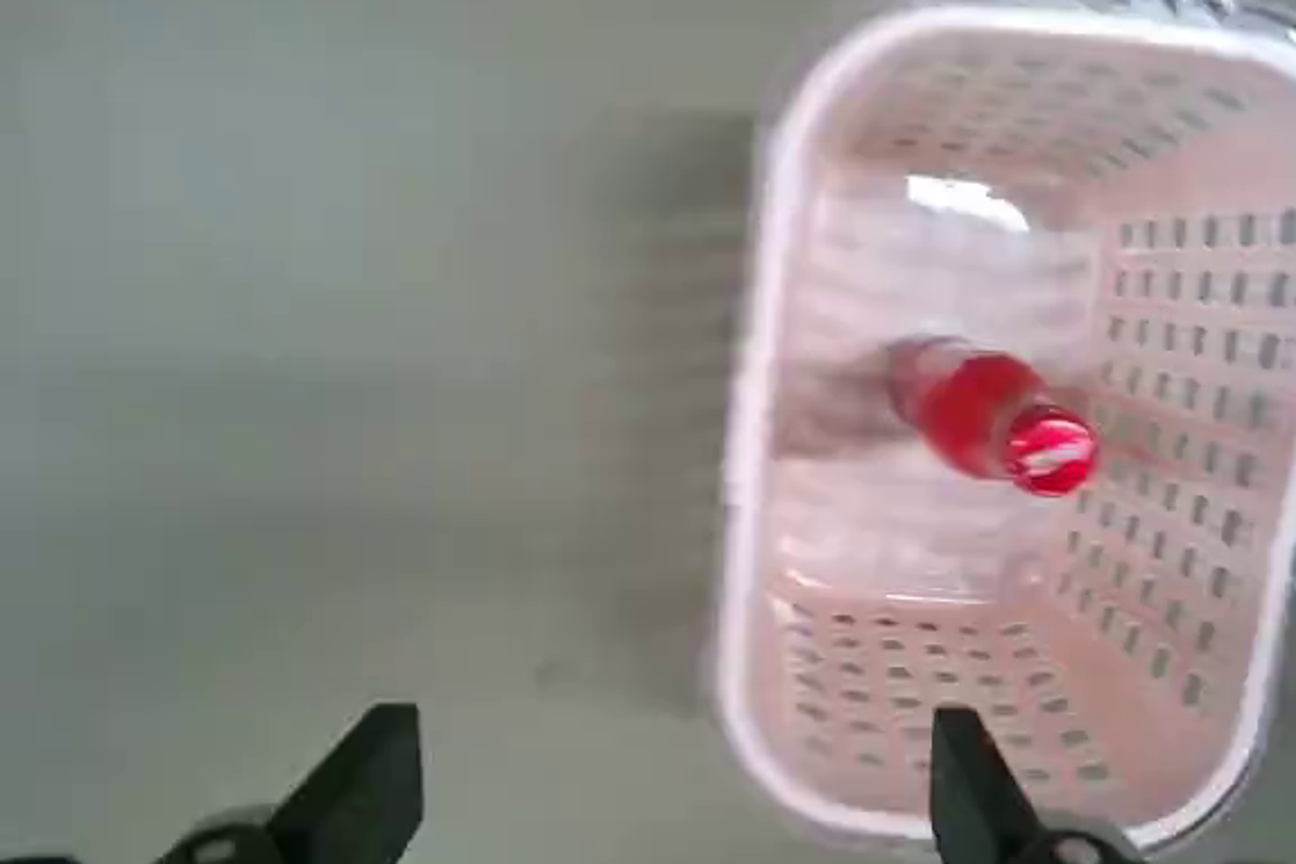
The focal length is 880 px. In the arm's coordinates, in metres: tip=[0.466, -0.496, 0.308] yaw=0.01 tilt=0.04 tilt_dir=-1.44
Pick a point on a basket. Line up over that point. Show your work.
Basket: pixel (752, 539)
Going straight down, the gripper lands at: (719, 430)
Offset right in the picture: about 0.015 m
Offset up in the picture: about -0.011 m
Picture right, in the arm's axes = (cos(yaw), sin(yaw)) = (cos(0.01), sin(0.01)) = (1.000, 0.010)
Picture up, in the arm's axes = (-sin(yaw), cos(yaw)) = (-0.010, 1.000)
Move = offset right * picture right + offset up * picture up = 0.015 * (1.000, 0.010) + (-0.011) * (-0.010, 1.000) = (0.015, -0.011) m
Goal = tip + move = (0.466, -0.496) + (0.015, -0.011) = (0.481, -0.507) m
Length of the move = sqrt(0.015^2 + (-0.011)^2) = 0.019 m
Already lined up (within 0.02 m)? 0.019 < 0.02, so yes
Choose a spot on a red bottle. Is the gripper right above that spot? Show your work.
Red bottle: pixel (989, 412)
Going straight down, the gripper lands at: (719, 430)
Offset right in the picture: about 0.097 m
Offset up in the picture: about 0.031 m
Picture right, in the arm's axes = (cos(yaw), sin(yaw)) = (cos(0.01), sin(0.01)) = (1.000, 0.010)
Picture up, in the arm's axes = (-sin(yaw), cos(yaw)) = (-0.010, 1.000)
Move = offset right * picture right + offset up * picture up = 0.097 * (1.000, 0.010) + 0.031 * (-0.010, 1.000) = (0.097, 0.032) m
Goal = tip + move = (0.466, -0.496) + (0.097, 0.032) = (0.563, -0.464) m
Length of the move = sqrt(0.097^2 + 0.032^2) = 0.102 m
Lined up (within 0.02 m)? 0.102 >= 0.02, so no
